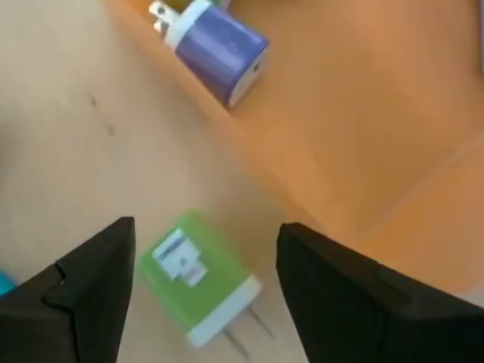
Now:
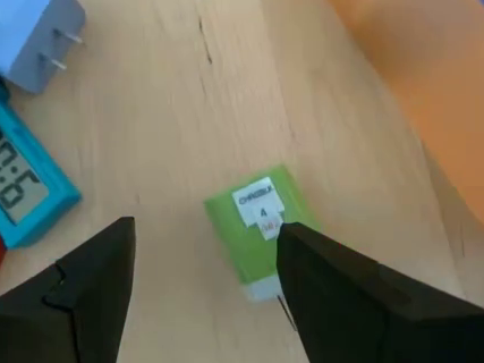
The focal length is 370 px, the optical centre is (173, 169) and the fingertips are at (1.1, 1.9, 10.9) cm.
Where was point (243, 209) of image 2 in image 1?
[165, 264]
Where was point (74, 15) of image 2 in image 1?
out of view
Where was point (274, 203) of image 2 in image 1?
[190, 250]
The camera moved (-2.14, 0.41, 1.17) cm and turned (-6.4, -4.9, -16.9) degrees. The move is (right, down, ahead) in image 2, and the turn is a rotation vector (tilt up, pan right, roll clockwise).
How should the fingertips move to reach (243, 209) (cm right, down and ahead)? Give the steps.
In image 1: (165, 264)
Lens distortion: small
Corrected for the turn = (165, 264) rotated by (6.4, 4.9, 16.9) degrees = (175, 220)
Shift in x = 175 - 243 = -68 px
Pixels from centre = 175 - 173 = 2 px
Depth = (focal length · move right - pixels from centre · move ahead) / shift = (370 · (-2.14) - 2 · 1.17) / (-68) = (-791.8 - 2.34) / (-68) = -794.14 / (-68) = 11.7 cm
Right of the camera = (x - centre x) · depth / focal length = (243 - 173) · 11.7 / 370 = 2.2 cm
Down from the camera = (y - centre y) · depth / focal length = (209 - 169) · 11.7 / 370 = 1.3 cm
From the fingertips = (right, down, depth) - fingertips = (2.2, 1.3, 11.7) - (1.1, 1.9, 10.9) = (1.1, -0.6, 0.8) cm
Between the fingers? maybe
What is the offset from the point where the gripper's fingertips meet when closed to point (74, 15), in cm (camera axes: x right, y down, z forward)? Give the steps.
In image 1: out of view, so can't triangulate
Depth ≈ 16.3 cm
Right of the camera = (x - centre x) · depth / focal length = (74 - 173) · 16.3 / 370 = -4.4 cm
Down from the camera = (y - centre y) · depth / focal length = (15 - 169) · 16.3 / 370 = -6.8 cm
From the fingertips = (right, down, depth) - fingertips = (-4.4, -6.8, 16.3) - (1.1, 1.9, 10.9) = (-5.5, -8.7, 5.4) cm
Between the fingers? no
